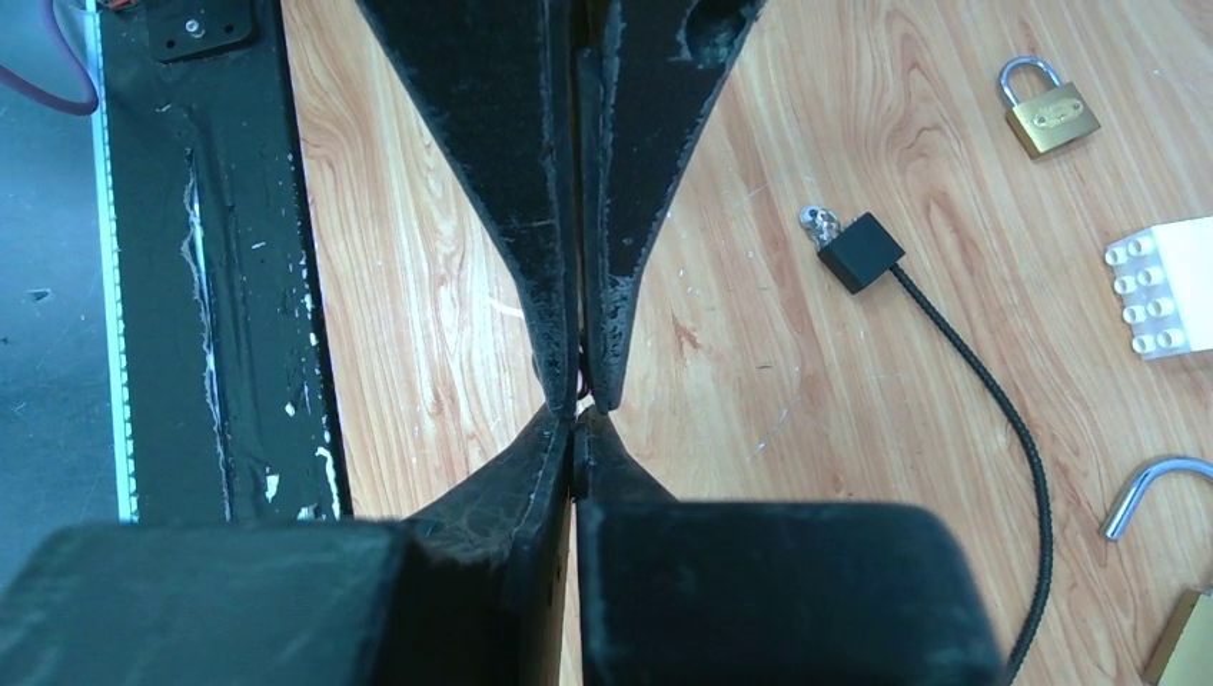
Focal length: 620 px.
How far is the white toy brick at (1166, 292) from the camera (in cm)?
30.5
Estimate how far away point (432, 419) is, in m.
0.347
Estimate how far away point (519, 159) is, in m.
0.071
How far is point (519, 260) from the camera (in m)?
0.084
